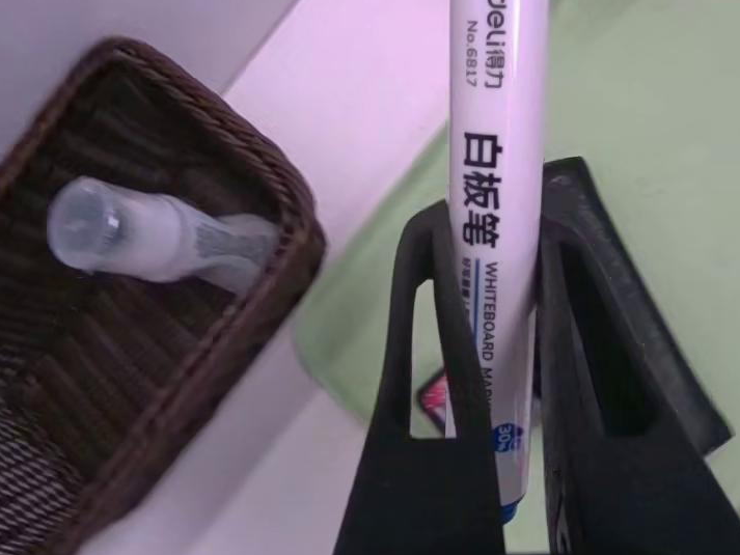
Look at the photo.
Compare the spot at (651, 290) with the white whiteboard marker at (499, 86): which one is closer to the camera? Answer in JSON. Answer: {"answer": "white whiteboard marker at (499, 86)"}
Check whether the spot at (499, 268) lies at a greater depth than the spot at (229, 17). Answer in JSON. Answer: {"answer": false}
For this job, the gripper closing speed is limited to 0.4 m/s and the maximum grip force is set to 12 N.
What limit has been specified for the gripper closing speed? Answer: 0.4 m/s
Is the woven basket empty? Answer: No, the woven basket is not empty.
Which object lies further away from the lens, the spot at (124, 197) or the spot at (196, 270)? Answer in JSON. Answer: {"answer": "spot at (196, 270)"}
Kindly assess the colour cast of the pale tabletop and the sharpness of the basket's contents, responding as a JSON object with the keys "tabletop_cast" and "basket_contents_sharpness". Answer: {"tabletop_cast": "pinkish-purple", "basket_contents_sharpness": "slightly blurred"}
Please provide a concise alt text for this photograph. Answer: A black gripper holds a white Deli marker above a pale green surface, beside a dark brown woven basket containing a translucent bottle.
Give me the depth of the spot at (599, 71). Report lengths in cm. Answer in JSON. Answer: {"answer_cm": 38.6}
